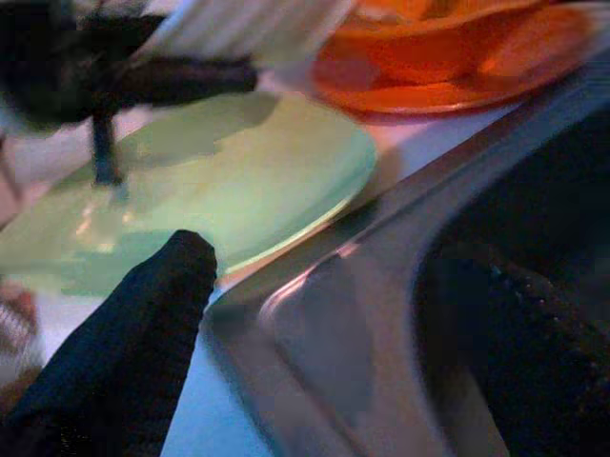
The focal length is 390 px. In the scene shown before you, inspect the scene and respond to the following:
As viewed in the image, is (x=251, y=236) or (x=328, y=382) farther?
(x=251, y=236)

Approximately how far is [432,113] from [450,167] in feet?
0.24

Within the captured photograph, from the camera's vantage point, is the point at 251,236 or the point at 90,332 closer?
the point at 90,332

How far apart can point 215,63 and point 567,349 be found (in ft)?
0.60

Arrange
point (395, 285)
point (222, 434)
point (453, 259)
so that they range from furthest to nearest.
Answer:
point (395, 285) > point (222, 434) > point (453, 259)

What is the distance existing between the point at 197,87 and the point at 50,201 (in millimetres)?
174

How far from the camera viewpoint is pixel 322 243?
0.20m

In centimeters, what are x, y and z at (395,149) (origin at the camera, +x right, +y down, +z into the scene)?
(6.1, -5.1, 26.2)

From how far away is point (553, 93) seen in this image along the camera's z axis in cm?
27.1

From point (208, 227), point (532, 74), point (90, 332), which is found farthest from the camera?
point (532, 74)

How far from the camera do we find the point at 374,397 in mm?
140

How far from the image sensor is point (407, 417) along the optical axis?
0.455ft

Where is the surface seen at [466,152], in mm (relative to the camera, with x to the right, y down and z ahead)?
(101, -44, 240)

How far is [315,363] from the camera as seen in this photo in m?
0.15

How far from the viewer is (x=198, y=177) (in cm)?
26.6

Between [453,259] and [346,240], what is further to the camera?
[346,240]

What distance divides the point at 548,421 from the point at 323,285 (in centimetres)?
12.2

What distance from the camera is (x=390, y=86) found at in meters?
0.32

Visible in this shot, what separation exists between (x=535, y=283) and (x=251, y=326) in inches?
4.95

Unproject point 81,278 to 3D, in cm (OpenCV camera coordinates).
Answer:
(-12.5, 3.1, 21.2)

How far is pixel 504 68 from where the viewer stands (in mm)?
289

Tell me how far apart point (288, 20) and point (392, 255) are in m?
0.13

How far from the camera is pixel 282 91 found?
373 millimetres
